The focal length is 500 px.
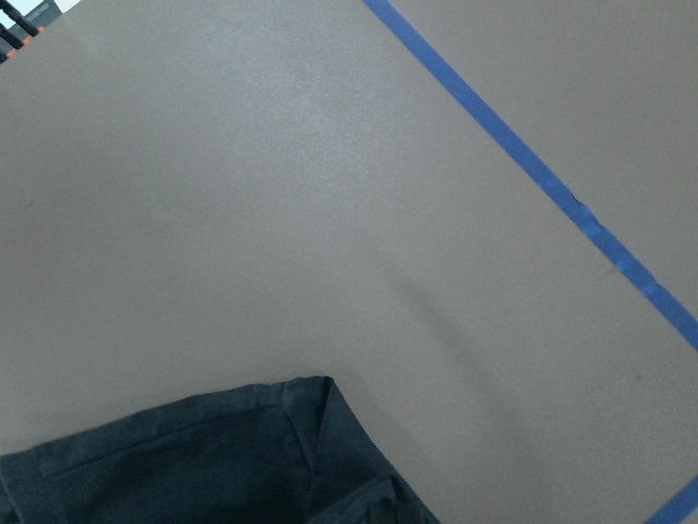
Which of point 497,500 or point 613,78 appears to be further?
point 613,78

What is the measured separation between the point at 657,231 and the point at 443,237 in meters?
0.103

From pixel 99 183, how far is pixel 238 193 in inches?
3.03

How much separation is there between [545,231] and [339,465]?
0.148m

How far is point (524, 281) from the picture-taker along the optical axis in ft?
0.809

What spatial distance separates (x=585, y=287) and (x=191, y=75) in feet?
0.768

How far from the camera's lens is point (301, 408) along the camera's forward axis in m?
0.236

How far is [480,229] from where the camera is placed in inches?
9.93

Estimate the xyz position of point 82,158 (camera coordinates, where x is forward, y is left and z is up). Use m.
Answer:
(0.276, 0.147, 0.055)

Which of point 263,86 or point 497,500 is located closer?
point 497,500

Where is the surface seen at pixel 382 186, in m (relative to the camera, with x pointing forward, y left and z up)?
(0.260, -0.016, 0.038)

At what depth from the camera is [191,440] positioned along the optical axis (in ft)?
0.807

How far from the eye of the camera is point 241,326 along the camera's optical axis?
0.255 m

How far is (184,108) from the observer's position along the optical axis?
10.84 inches

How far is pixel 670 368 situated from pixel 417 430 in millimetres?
122

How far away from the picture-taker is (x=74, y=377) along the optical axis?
0.844ft

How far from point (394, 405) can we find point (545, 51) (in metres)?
0.197

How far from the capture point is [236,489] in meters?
0.239

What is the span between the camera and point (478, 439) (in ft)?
0.779

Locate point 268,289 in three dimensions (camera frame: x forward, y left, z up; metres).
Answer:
(0.257, 0.041, -0.015)
